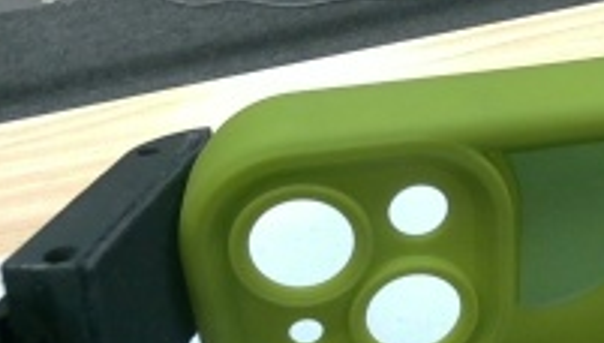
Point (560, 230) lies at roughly 8.2cm from the camera.
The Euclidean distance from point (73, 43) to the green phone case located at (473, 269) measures 148.1cm.
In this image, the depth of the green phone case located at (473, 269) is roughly 8.5cm.
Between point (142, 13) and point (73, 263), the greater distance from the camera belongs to point (142, 13).
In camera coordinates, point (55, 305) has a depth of 7.1cm.
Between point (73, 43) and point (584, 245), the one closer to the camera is point (584, 245).
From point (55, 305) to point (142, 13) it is 149.9cm.
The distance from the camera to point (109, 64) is 139.8cm.
